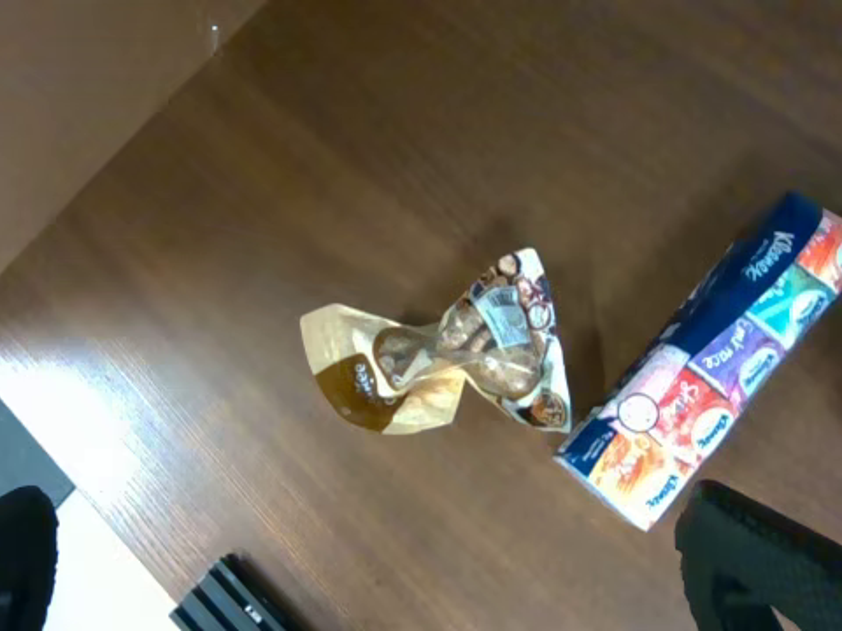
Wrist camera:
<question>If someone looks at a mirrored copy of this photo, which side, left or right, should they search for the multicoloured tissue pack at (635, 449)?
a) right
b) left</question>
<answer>b</answer>
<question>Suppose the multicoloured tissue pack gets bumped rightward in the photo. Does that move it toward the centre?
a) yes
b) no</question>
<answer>b</answer>
